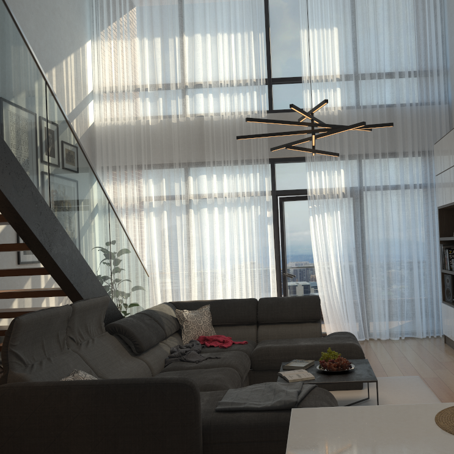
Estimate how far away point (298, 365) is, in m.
4.245
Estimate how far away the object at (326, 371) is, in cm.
408.5
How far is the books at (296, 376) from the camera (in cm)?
393.4
